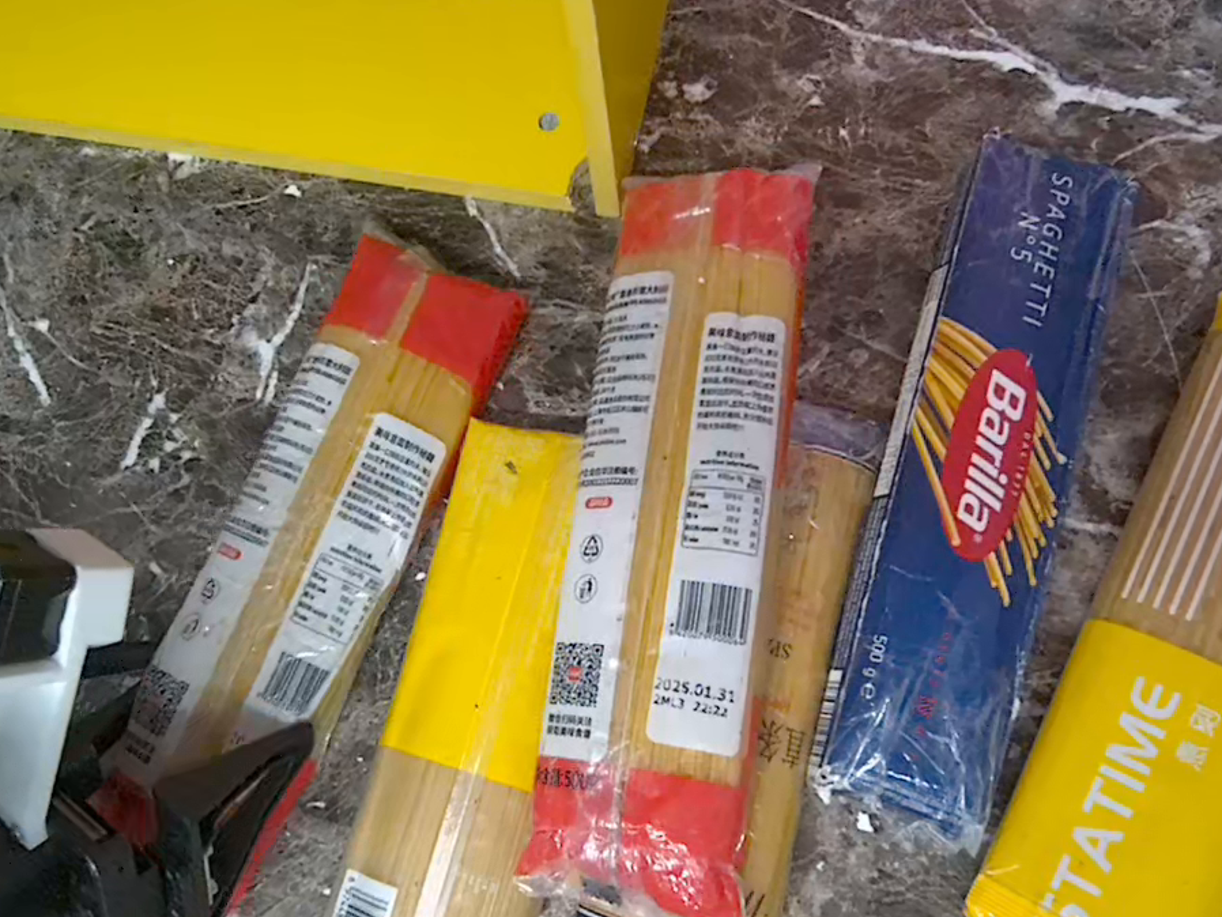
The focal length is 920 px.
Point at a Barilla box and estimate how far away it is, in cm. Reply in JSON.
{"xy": [1006, 347], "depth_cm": 36.3}
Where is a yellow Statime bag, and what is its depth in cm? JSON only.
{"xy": [1151, 784], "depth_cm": 33.7}
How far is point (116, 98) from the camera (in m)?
0.480
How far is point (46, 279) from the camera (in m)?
0.471
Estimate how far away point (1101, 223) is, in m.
0.381
